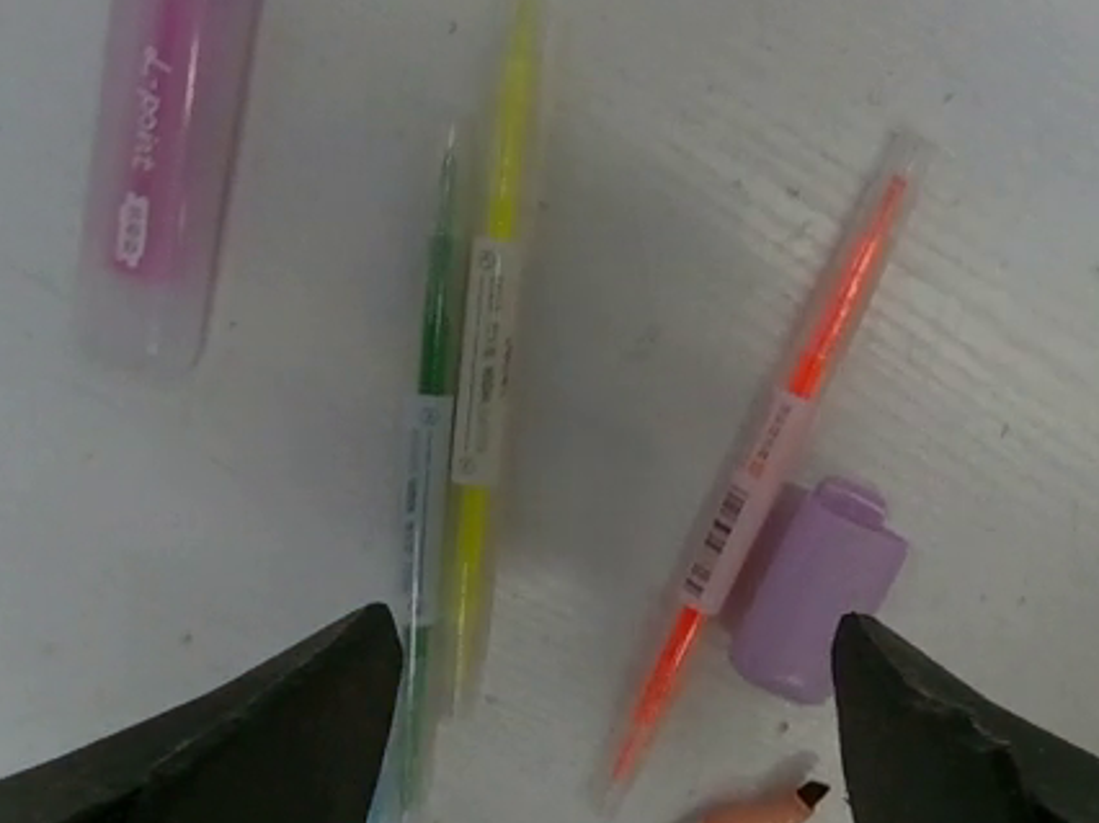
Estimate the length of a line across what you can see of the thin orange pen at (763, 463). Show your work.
Real span ≈ 14.9 cm
Edge pixels: (609, 780), (921, 140)
Span in the image = √((921 - 609)² + (780 - 140)²) = 712 px
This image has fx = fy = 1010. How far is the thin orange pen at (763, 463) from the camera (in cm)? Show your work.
Depth = focal length · real span / span in the image = 1010 · 14.9 / 712 = 21.1 cm
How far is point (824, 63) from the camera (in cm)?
19.1
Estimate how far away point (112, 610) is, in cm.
21.7
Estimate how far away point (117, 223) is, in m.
0.185
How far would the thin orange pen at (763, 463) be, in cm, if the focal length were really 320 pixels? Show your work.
Depth = focal length · real span / span in the image = 320 · 14.9 / 712 = 6.7 cm
